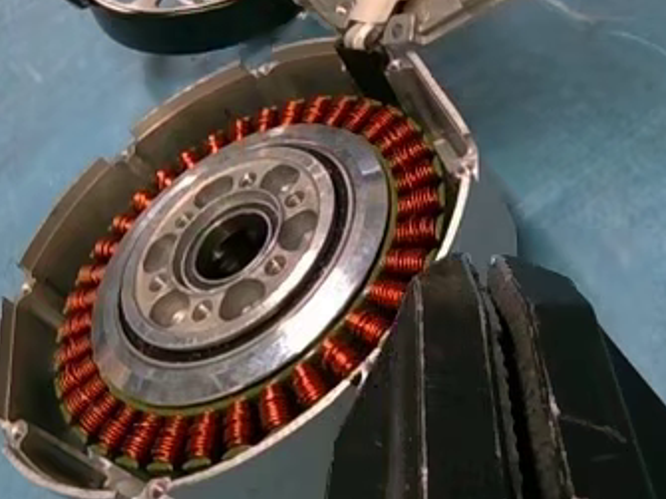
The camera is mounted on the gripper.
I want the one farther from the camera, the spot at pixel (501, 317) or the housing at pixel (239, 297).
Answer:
the housing at pixel (239, 297)
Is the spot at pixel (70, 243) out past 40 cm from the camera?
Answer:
nope
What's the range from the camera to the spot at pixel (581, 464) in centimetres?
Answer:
about 6 cm
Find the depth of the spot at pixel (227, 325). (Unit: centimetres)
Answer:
about 13 cm
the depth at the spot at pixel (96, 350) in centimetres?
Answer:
about 14 cm
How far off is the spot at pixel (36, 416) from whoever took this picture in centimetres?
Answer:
about 14 cm
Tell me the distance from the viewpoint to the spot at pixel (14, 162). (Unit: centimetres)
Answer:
about 26 cm
